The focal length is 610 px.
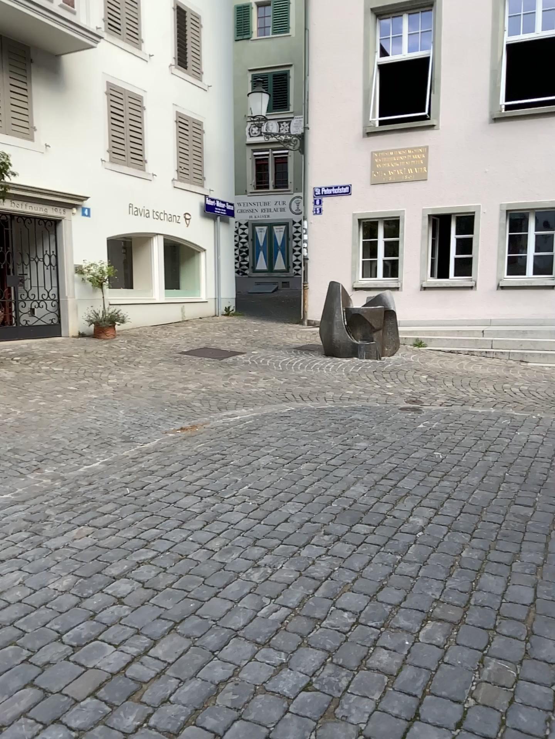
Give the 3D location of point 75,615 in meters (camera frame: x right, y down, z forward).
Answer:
(-0.84, 1.03, 2.54)

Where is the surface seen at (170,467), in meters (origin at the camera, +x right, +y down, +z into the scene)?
(-0.79, 0.73, 4.47)

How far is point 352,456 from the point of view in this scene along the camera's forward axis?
4.76m

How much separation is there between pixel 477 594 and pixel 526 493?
1.43 metres

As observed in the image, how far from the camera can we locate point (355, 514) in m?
3.61

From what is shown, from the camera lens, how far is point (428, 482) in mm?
4172

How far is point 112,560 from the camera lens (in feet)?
9.94

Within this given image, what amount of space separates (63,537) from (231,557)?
3.11 feet

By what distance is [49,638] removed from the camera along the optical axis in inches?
93.8

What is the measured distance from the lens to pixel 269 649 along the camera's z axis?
90.4 inches

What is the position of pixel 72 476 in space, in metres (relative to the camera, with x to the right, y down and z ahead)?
(-1.43, 0.76, 4.27)

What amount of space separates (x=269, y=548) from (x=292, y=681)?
1043 millimetres

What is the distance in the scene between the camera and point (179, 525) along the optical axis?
3.44 metres

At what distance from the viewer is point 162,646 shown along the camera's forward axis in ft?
7.59

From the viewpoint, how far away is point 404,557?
3053mm

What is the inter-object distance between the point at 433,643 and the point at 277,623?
61 centimetres
